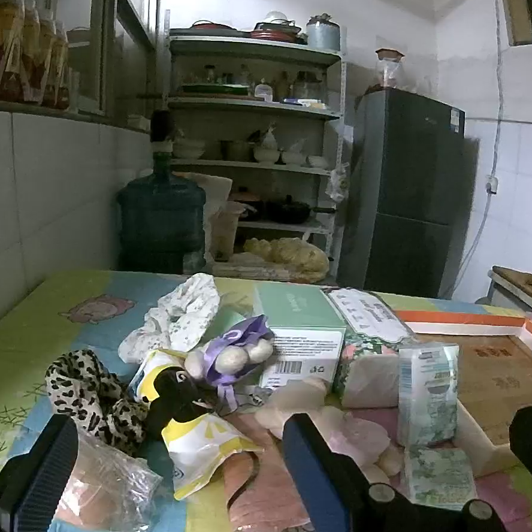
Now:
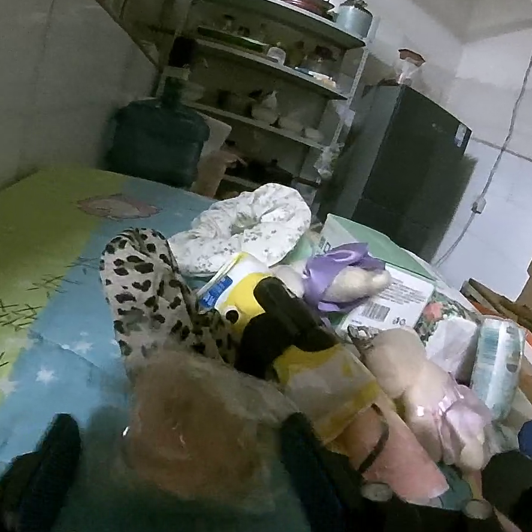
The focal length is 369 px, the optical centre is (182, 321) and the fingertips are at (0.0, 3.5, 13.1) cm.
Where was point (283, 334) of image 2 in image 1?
[169, 411]
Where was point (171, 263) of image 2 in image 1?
[96, 372]
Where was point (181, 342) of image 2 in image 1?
[94, 427]
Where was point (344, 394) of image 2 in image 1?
[207, 451]
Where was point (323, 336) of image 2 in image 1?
[194, 410]
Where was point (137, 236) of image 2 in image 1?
[70, 358]
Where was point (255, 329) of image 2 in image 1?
[154, 408]
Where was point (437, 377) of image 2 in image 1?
[326, 420]
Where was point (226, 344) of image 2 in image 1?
[131, 423]
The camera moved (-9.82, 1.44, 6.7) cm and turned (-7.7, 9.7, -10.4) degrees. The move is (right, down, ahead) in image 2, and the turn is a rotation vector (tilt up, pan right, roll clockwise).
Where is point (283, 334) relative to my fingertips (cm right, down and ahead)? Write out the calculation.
Same point in image 1: (169, 411)
Lens distortion: small
Corrected for the turn = (169, 411) rotated by (7.7, -9.7, 10.4) degrees = (95, 352)
Shift in x = 95 - 283 = -188 px
Pixels from centre = 95 - 182 = -87 px
Depth = (focal length * move right - pixels from centre * move ahead) / shift = (369 * (-9.82) - (-87) * 6.7) / (-188) = (-3623.58 - (-582.9)) / (-188) = -3040.68 / (-188) = 16.2 cm
Right of the camera = (x - centre x) * depth / focal length = (283 - 182) * 16.2 / 369 = 4.4 cm
Down from the camera = (y - centre y) * depth / focal length = (334 - 321) * 16.2 / 369 = 0.6 cm
Offset = (right, down, depth) - fingertips = (4.4, 0.6, 16.2) - (0.0, 3.5, 13.1) = (4.4, -2.9, 3.1) cm
Between the fingers? no
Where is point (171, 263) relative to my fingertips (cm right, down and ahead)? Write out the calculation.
Same point in image 1: (96, 372)
Lens distortion: small
Corrected for the turn = (96, 372) rotated by (7.7, -9.7, 10.4) degrees = (24, 301)
Shift in x = 24 - 171 = -147 px
Pixels from centre = 24 - 182 = -158 px
Depth = (focal length * move right - pixels from centre * move ahead) / shift = (369 * (-9.82) - (-158) * 6.7) / (-147) = (-3623.58 - (-1058.6)) / (-147) = -2564.98 / (-147) = 17.4 cm
Right of the camera = (x - centre x) * depth / focal length = (171 - 182) * 17.4 / 369 = -0.5 cm
Down from the camera = (y - centre y) * depth / focal length = (263 - 321) * 17.4 / 369 = -2.7 cm
Offset = (right, down, depth) - fingertips = (-0.5, -2.7, 17.4) - (0.0, 3.5, 13.1) = (-0.5, -6.2, 4.3) cm
Between the fingers? no
